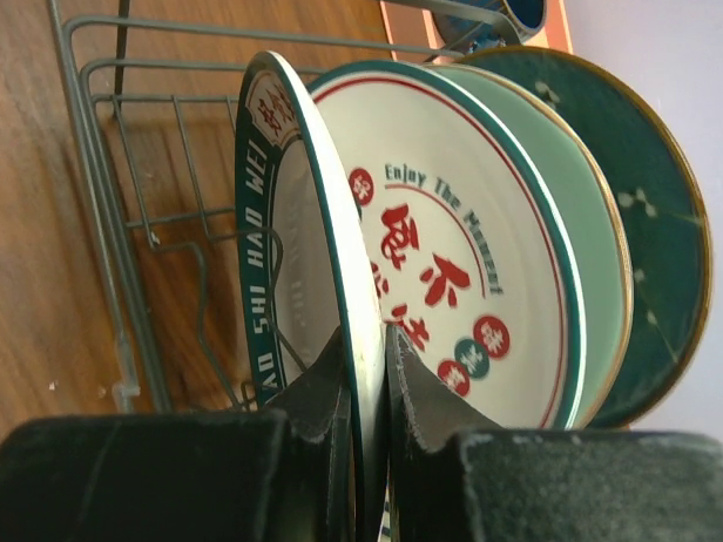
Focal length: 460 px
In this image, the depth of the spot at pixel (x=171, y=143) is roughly 264 mm.
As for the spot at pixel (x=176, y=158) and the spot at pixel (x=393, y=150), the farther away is the spot at pixel (x=176, y=158).
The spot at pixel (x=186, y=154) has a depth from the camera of 268 mm.
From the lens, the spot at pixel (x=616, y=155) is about 195 mm away.
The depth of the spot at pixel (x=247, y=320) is 263 mm.
